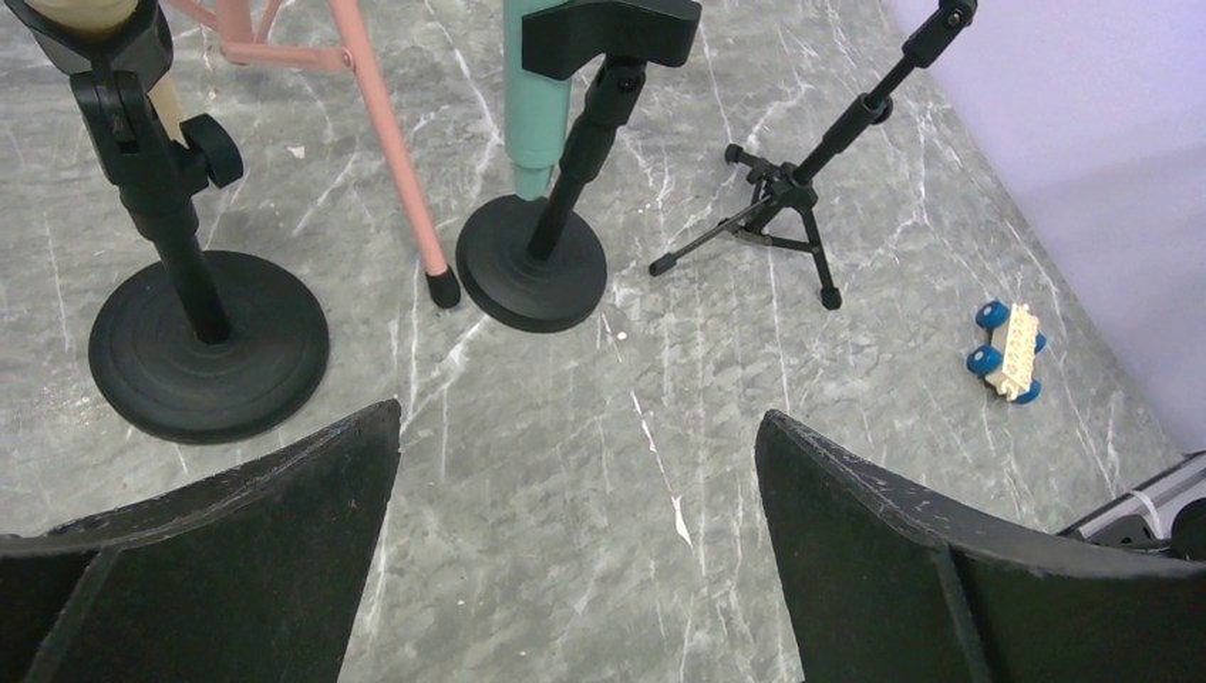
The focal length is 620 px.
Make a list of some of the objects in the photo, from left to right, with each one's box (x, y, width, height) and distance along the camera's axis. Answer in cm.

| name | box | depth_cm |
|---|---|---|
| black tripod stand | [6, 0, 323, 444] | 32.7 |
| black round base stand | [88, 252, 242, 192] | 31.6 |
| pink metal stand | [162, 0, 297, 307] | 37.2 |
| black round base stand | [457, 195, 150, 138] | 41.8 |
| black tripod stand | [457, 0, 244, 333] | 42.9 |
| teal plastic tube | [503, 0, 69, 201] | 29.1 |
| black tripod stand | [649, 0, 328, 310] | 46.1 |
| toy car | [967, 300, 80, 104] | 55.7 |

